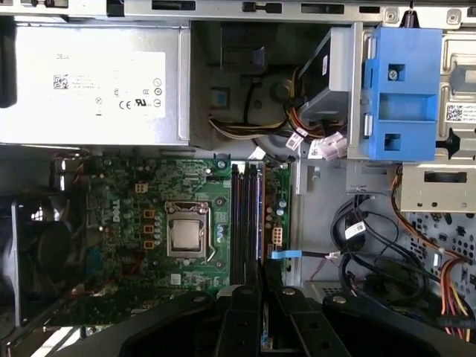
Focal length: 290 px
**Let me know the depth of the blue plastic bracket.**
18.1cm

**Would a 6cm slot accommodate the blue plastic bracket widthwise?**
yes

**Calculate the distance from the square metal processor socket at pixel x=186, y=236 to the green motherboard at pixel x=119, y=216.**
8.3cm

